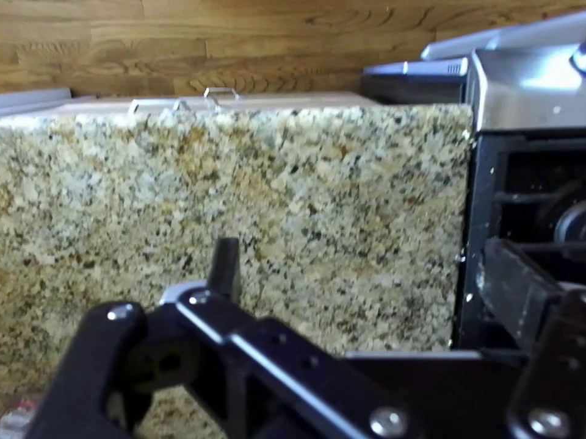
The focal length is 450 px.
### Depth estimate for the spot at pixel (x=94, y=257), please. Measure in cm. Roughly is fine.
The spot at pixel (x=94, y=257) sits about 55 centimetres away.

### How far off is the spot at pixel (x=163, y=275) from whoever took this picture (cm)? Roughly is fine.
I'd say 56 centimetres.

### How much farther than the spot at pixel (x=68, y=421) is the spot at pixel (x=505, y=248) from the camera (cm)? Roughly is fine.
Roughly 7 centimetres.

### For this image, is the camera closer to the spot at pixel (x=532, y=93) or not, when compared with the spot at pixel (x=249, y=377)? Answer yes or no.
No

### From this vantage point, how far off is the spot at pixel (x=423, y=126) (cm)? Roughly is fine.
It's 52 centimetres away.

### Distance between the spot at pixel (x=532, y=93) and the spot at pixel (x=163, y=275) please
Measure in cm. Roughly is fine.
It comes to 48 centimetres.

